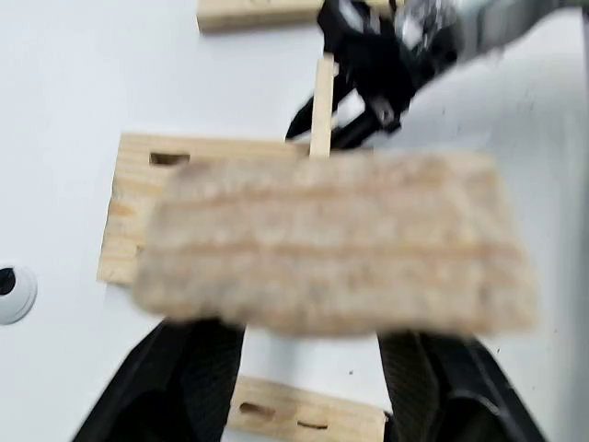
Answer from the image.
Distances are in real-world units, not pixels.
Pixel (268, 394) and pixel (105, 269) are 18.5 cm apart.
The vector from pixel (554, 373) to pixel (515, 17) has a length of 29.7 cm.
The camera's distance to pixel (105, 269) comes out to 25.4 cm.
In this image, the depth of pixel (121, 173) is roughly 26.0 cm.
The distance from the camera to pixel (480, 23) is 19.9 cm.
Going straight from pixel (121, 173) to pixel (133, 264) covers 8.6 cm.
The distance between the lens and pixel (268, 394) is 24.6 cm.
